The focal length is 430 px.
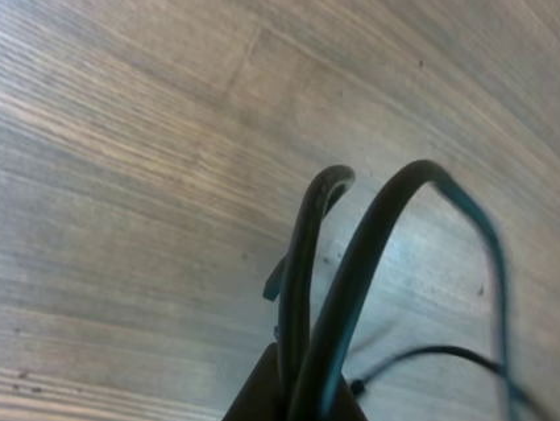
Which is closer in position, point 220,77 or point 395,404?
point 220,77

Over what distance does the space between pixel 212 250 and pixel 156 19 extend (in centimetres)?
12.5

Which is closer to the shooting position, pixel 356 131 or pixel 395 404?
pixel 356 131

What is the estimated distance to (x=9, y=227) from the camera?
21.1 centimetres

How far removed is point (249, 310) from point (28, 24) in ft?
0.626

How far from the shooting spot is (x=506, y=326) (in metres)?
0.386

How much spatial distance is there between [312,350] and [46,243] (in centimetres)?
19.1

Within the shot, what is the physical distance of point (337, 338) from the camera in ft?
0.232

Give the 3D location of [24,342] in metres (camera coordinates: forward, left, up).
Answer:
(0.228, 0.134, -0.069)

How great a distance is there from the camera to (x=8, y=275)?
8.53 inches

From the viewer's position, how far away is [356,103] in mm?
263

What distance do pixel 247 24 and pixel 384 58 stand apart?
89 mm

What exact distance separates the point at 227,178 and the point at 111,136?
6.4 cm

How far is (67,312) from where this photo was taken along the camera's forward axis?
0.762 feet

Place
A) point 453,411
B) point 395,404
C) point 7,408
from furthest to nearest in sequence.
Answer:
point 453,411
point 395,404
point 7,408

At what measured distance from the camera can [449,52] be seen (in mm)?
278

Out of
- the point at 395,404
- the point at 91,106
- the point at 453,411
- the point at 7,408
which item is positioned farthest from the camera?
the point at 453,411

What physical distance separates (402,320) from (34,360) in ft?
0.813

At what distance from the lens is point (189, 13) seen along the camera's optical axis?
21.4 centimetres

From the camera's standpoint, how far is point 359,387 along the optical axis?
13.08 inches

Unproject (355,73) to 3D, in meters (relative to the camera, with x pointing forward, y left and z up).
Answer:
(0.257, -0.046, 0.083)

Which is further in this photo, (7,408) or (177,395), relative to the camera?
(177,395)

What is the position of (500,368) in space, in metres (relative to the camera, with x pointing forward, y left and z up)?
(0.401, -0.214, -0.154)
